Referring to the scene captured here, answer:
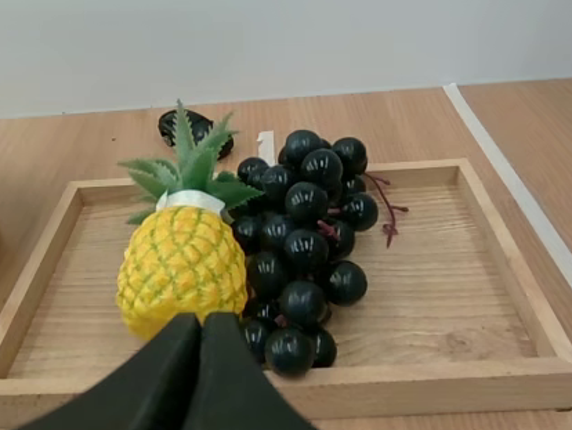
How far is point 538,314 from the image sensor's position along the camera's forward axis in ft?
0.811

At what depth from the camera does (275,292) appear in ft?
0.815

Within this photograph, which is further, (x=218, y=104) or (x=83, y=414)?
(x=218, y=104)

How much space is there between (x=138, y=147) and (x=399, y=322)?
10.41 inches

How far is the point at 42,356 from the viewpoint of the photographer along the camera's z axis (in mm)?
263

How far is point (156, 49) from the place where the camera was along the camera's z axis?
454 mm

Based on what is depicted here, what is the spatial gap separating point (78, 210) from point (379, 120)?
0.801 ft

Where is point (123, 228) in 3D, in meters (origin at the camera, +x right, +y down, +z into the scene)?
(-0.103, 0.009, 0.337)

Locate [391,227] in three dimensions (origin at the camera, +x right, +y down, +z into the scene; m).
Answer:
(0.063, 0.007, 0.324)

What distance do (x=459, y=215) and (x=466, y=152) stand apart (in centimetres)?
8.5

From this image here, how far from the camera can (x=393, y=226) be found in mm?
325

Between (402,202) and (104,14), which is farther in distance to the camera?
(104,14)

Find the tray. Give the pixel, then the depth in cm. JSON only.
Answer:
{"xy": [399, 387], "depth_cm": 22.8}

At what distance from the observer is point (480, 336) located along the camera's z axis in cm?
26.0

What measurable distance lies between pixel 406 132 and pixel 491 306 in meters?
0.188

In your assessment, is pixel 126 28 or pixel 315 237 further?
pixel 126 28

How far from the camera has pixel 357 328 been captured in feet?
0.877

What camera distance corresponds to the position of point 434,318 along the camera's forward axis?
269 mm
